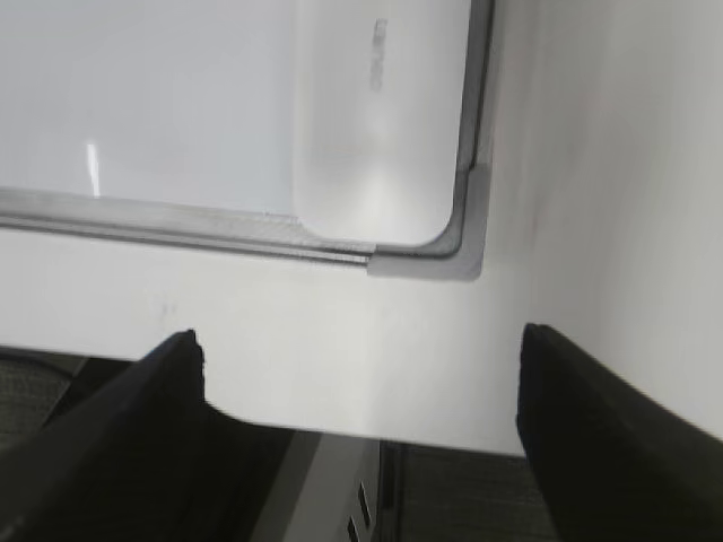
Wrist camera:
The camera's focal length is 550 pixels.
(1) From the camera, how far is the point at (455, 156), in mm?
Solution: 215 millimeters.
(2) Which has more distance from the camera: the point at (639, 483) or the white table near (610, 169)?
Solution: The white table near (610, 169).
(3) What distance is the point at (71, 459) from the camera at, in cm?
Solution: 7.2 centimeters.
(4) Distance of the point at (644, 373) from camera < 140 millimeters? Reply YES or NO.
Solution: NO.
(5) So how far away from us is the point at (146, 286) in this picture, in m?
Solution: 0.269 meters.
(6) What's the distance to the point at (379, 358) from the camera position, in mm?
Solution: 259 millimeters.
